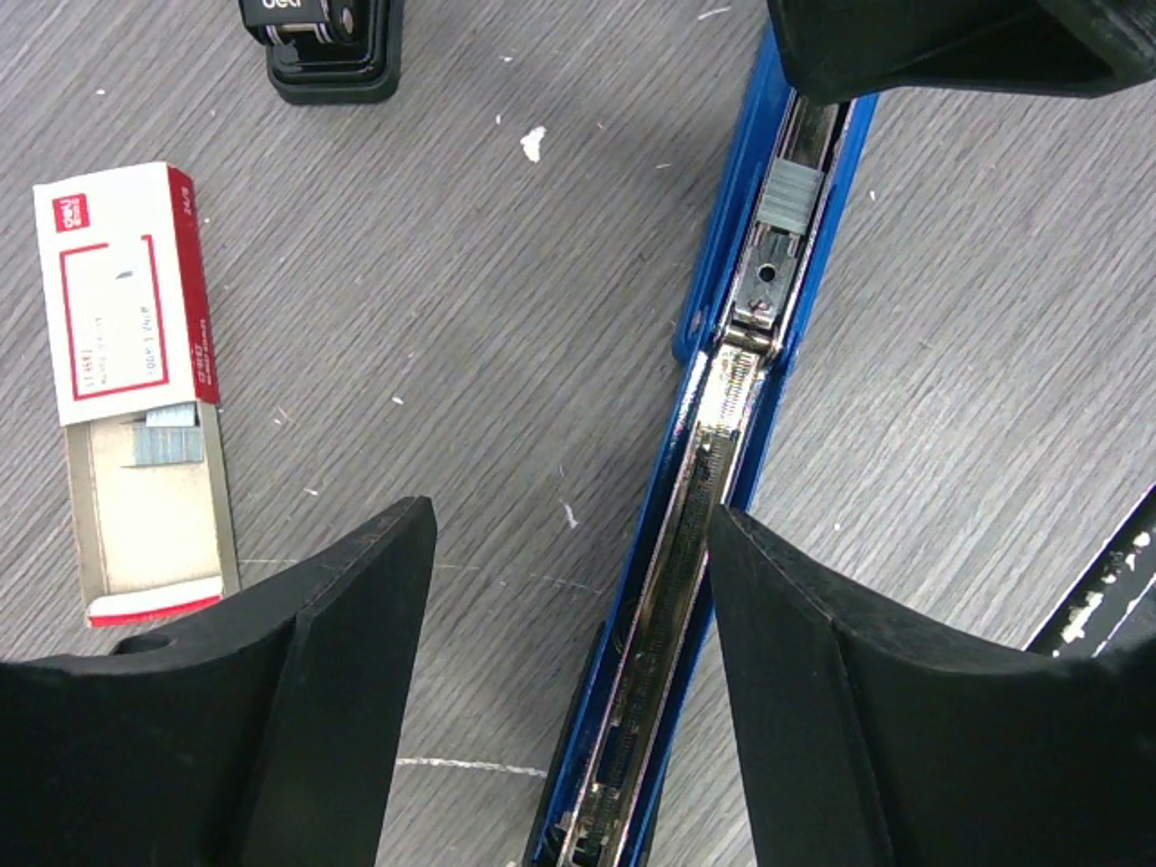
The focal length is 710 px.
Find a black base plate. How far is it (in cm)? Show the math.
Pixel: (363, 71)
Endpoints: (268, 52), (400, 52)
Apparent size = 400 - 268 = 132 px
True size: about 3.7 cm
Depth = focal length * true size / apparent size = 710 * 3.7 / 132 = 19.9 cm
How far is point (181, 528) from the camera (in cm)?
19.4
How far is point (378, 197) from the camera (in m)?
0.203
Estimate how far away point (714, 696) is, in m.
0.187
